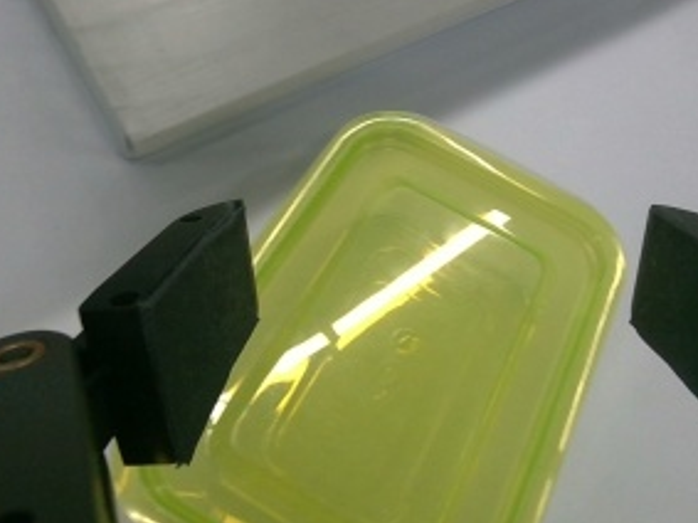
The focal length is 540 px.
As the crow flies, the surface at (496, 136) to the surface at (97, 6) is 194 mm.
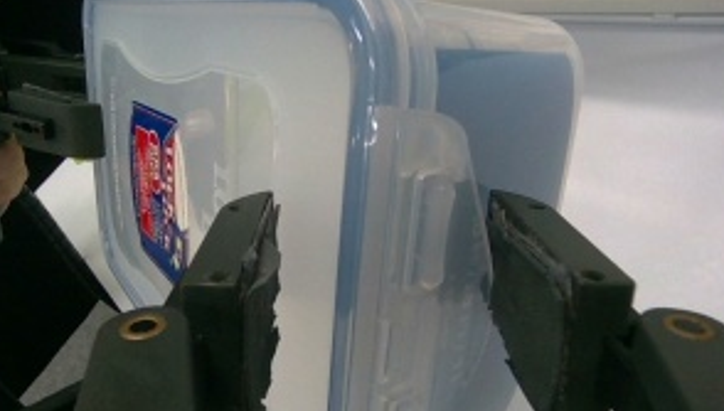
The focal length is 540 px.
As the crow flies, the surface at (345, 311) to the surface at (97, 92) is 191 mm.
